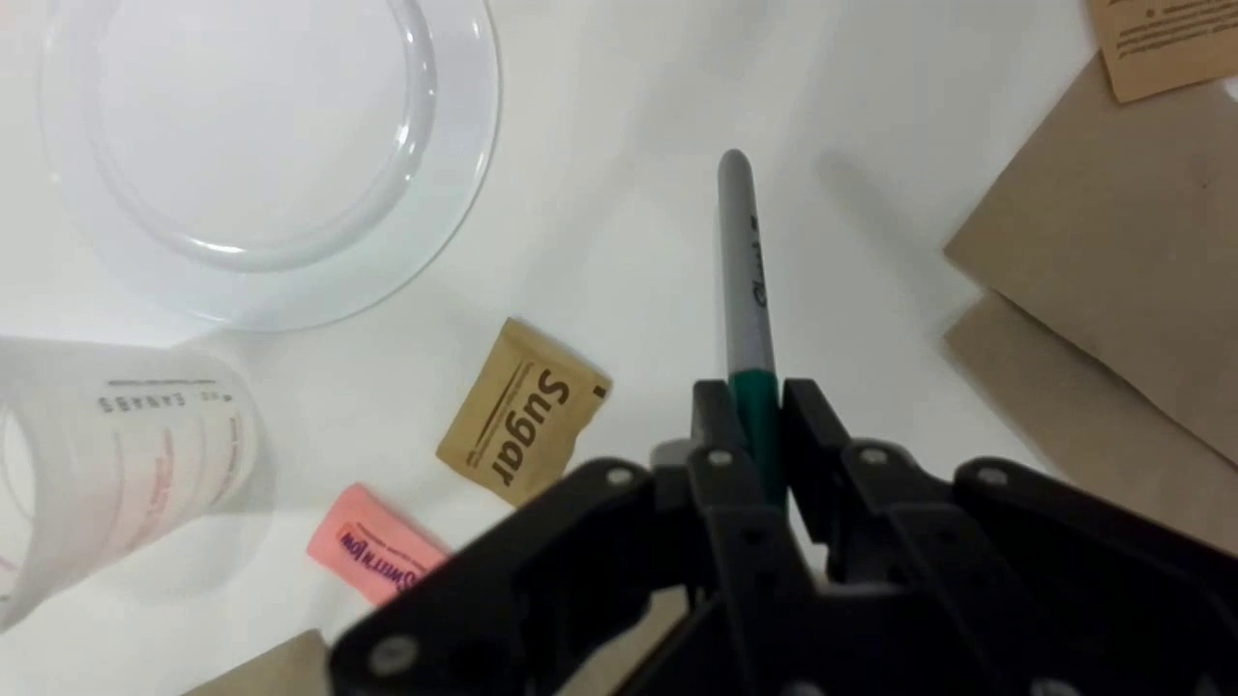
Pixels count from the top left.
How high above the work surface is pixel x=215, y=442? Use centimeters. 3.3
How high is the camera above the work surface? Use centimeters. 28.0
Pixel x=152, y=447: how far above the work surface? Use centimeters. 6.9
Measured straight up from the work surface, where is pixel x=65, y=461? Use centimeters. 10.6
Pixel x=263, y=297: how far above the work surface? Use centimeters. 0.0
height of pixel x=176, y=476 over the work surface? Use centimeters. 5.7
